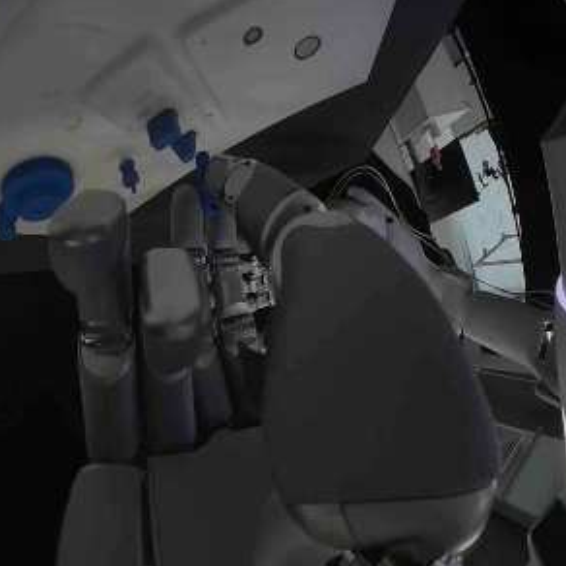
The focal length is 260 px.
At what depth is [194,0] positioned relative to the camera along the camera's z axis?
101 millimetres

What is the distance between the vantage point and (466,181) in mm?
1343

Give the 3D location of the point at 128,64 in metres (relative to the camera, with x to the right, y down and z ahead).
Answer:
(-0.089, -0.100, 0.114)

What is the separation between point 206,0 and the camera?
104 millimetres

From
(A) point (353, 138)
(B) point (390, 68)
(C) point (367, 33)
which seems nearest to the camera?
(C) point (367, 33)

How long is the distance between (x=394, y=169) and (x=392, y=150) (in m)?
0.099

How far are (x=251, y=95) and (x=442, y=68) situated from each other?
1.793 m

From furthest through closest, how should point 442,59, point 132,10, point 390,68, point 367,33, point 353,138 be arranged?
point 442,59 > point 353,138 > point 390,68 > point 367,33 > point 132,10

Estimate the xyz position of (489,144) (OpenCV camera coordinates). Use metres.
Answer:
(2.427, -1.273, 2.329)

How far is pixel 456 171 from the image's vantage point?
1.364 metres

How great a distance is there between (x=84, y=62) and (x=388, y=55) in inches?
10.82

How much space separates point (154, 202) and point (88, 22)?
244 mm

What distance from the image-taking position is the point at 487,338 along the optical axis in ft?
1.337

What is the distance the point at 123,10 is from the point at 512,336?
1.948 feet

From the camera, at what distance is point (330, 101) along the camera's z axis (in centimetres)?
28.2

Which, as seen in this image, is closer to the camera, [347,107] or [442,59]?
[347,107]

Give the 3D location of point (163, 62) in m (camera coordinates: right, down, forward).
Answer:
(-0.072, -0.107, 0.127)

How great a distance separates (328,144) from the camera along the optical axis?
429 mm

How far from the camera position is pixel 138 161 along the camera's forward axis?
20.5 centimetres

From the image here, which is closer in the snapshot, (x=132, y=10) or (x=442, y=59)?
(x=132, y=10)

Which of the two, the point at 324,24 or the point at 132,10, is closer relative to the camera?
the point at 132,10

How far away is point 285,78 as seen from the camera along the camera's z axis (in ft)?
0.643

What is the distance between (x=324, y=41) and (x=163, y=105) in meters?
0.127
